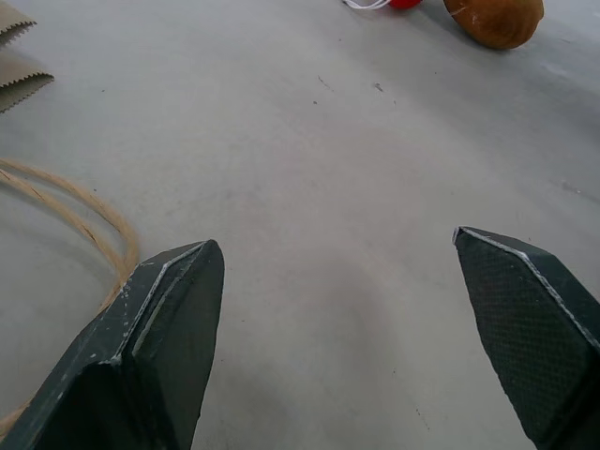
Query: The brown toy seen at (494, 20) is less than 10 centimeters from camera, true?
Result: No.
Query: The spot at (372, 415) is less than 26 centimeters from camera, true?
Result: Yes.
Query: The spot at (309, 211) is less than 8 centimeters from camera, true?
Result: No.
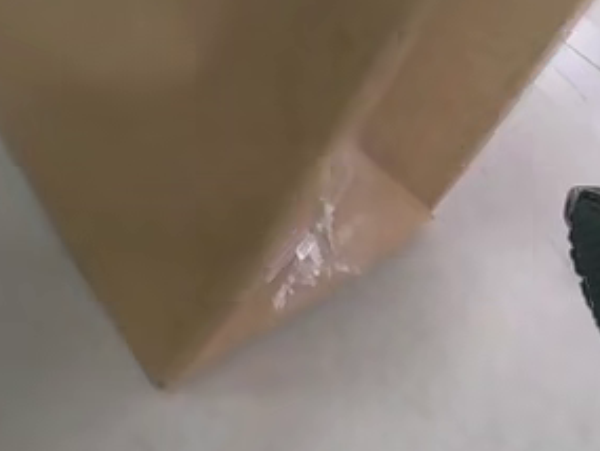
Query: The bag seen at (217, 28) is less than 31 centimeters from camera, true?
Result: Yes.
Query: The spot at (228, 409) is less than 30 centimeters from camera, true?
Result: Yes.
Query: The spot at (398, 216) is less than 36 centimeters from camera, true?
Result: Yes.
